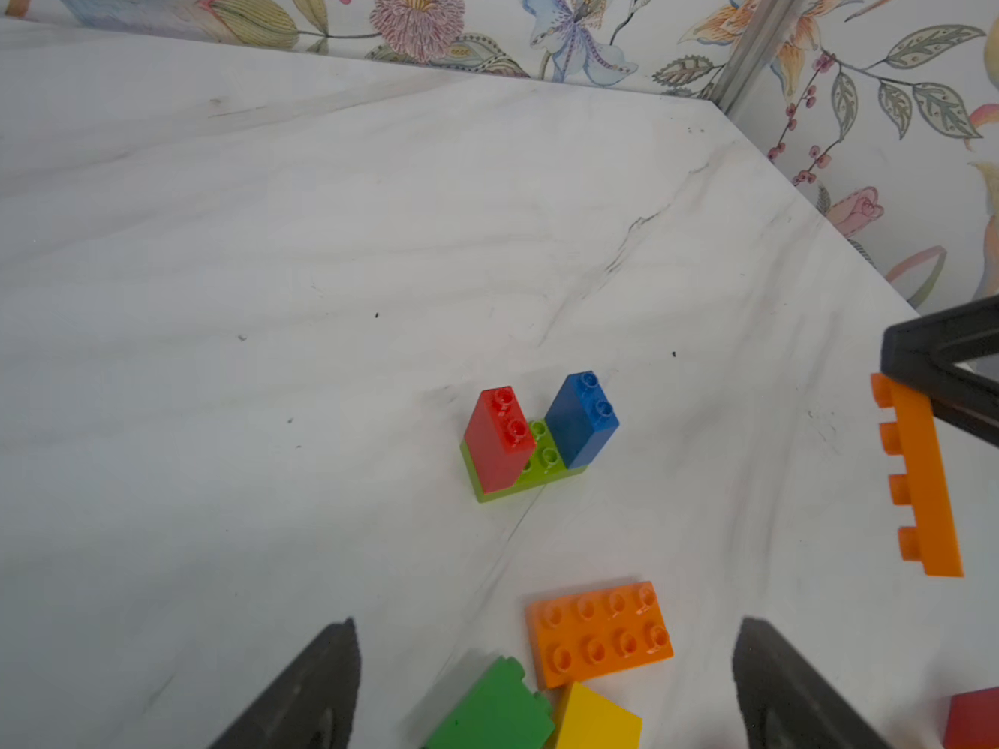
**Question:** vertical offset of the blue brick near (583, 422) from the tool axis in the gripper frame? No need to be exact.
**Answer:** The gripper should go 2 inches down.

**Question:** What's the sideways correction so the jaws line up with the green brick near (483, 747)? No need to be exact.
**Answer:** 1 inch to the left.

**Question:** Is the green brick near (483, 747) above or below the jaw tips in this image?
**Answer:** In the image, the green brick near (483, 747) is below the jaw tips.

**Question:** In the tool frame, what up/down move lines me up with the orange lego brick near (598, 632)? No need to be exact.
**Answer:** Go 4 inches down.

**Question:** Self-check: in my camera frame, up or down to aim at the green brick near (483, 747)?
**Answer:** Down.

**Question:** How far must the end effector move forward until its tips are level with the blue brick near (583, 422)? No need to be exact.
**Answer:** 6 inches.

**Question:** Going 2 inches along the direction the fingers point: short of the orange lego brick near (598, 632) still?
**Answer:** Yep.

